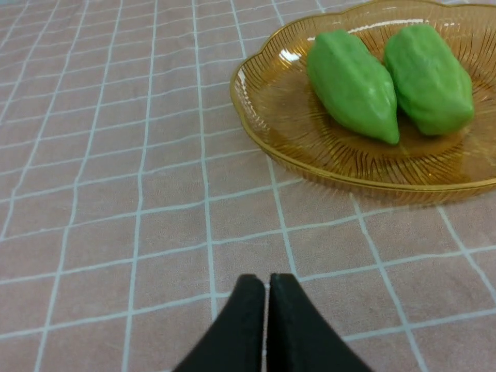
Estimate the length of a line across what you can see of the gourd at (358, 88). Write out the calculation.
True size: about 4.6 cm
Edges: (329, 113), (383, 67)
Size in pixels = sqrt((383 - 329)^2 + (113 - 67)^2) = 71 px
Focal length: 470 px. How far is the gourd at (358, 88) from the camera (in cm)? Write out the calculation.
Depth = focal length * true size / size in pixels = 470 * 4.6 / 71 = 30.5 cm
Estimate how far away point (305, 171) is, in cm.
28.2
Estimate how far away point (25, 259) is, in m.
0.294
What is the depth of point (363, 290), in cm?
24.1
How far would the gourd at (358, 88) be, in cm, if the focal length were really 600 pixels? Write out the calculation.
Depth = focal length * true size / size in pixels = 600 * 4.6 / 71 = 38.9 cm
